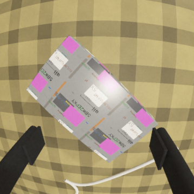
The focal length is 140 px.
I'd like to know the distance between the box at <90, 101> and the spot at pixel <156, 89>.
About 9cm.
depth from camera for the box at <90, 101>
About 15cm.
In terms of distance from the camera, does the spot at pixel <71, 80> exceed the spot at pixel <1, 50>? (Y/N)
N.
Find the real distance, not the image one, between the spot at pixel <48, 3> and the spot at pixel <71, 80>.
About 12cm.
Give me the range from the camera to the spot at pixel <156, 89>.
About 17cm.
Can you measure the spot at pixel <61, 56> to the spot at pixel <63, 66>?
About 1cm.
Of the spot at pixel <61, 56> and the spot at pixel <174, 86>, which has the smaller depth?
The spot at pixel <61, 56>.
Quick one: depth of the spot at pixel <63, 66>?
About 14cm.
